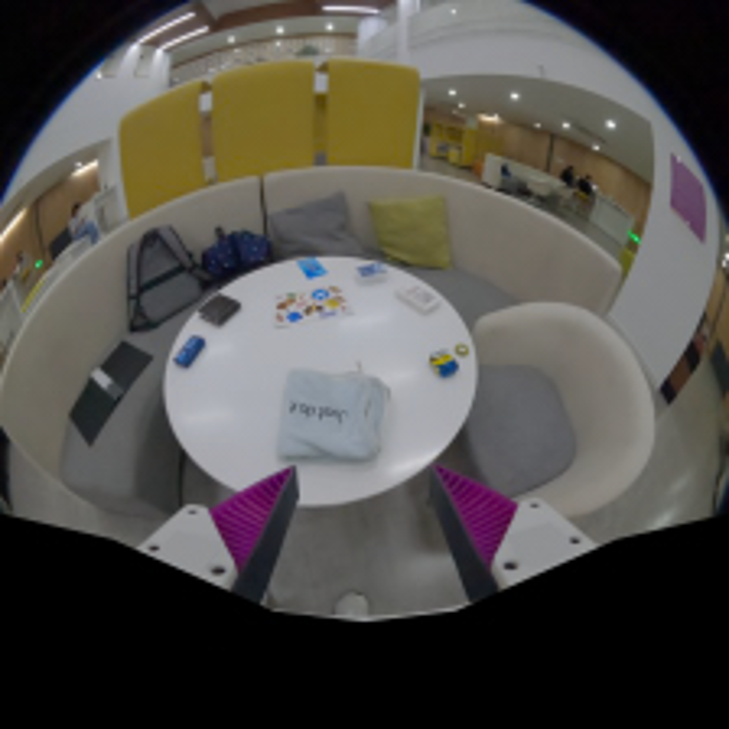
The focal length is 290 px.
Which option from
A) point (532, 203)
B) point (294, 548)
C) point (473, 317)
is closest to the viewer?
point (294, 548)

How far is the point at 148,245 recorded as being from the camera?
0.968 m

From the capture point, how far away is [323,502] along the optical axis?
17.67 inches

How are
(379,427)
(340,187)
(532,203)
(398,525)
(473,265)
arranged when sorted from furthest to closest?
(532,203) → (473,265) → (340,187) → (398,525) → (379,427)

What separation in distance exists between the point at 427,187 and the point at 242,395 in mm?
1384

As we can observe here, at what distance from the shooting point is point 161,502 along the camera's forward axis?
763 mm

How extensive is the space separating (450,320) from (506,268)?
814mm

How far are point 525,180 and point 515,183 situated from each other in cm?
27.7

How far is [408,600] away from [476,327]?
1069 millimetres

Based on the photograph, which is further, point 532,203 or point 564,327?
point 532,203

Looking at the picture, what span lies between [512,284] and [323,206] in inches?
42.17

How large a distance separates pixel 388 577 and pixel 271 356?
93.5 cm

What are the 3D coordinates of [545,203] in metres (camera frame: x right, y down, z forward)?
(4.156, -3.693, 4.756)

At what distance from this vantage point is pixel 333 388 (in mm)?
597

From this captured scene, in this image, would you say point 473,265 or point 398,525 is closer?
point 398,525

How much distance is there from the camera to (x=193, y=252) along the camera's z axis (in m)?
1.254

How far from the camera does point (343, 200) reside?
4.435 feet

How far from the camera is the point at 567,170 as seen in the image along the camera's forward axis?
16.287 ft

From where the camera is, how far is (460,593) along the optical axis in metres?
0.811

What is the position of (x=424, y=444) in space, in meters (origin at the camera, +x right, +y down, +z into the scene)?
(0.116, 0.157, 0.531)

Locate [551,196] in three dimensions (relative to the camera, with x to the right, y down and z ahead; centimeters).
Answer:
(431.8, -385.4, 460.1)

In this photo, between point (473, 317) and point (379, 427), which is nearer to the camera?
point (379, 427)

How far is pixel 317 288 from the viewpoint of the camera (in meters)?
0.851
